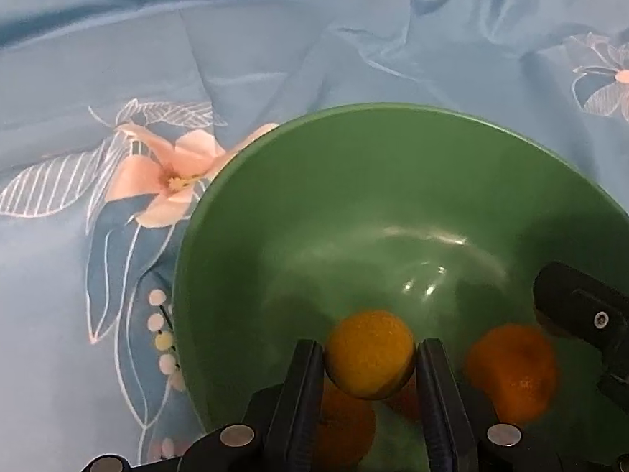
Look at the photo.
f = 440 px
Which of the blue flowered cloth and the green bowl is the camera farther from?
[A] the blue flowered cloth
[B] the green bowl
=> A
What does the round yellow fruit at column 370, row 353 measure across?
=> 1 inch.
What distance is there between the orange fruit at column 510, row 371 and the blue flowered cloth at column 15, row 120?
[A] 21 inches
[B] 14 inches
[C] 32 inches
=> B
